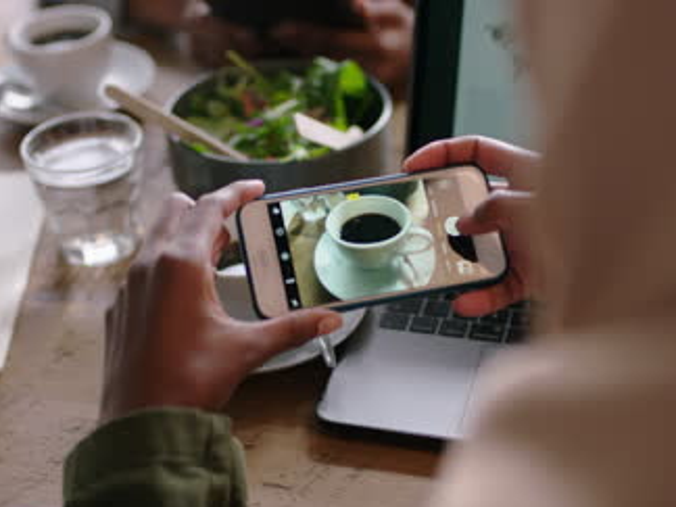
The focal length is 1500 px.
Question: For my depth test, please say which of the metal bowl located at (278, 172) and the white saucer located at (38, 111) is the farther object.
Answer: The white saucer

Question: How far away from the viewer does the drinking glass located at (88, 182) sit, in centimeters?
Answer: Approx. 108.8 centimeters

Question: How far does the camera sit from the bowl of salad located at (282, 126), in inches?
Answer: Approx. 44.3 inches

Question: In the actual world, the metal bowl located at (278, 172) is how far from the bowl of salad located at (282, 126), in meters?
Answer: Approx. 0.090 meters

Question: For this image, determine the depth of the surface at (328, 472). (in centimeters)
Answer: Approx. 94.8 centimeters

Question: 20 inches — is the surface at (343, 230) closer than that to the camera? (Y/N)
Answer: N

